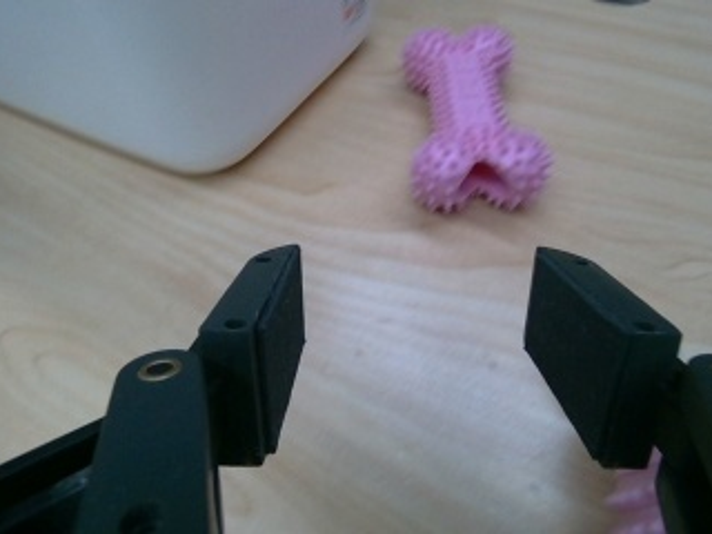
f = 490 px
Please compare point (78, 345) and point (194, 190) and say which is nearer to the camera.
point (78, 345)
Where along the depth axis is the bone located at (477, 119), counting from the camera? (Unit: centimetres)
20.4
Distance from the bone located at (477, 119) to point (323, 363)? (Unit: centimetres)
12.0
Which would the camera see as farther away: point (323, 363) or point (495, 99)?
point (495, 99)
Work out how far point (150, 270) is from the camera's viewpoint. (Unit: centimetres)
20.8
depth from camera for point (334, 381)
(Unit: centimetres)
17.1
How far from point (223, 47) is point (495, 99)? (Unit: centimetres)
11.7
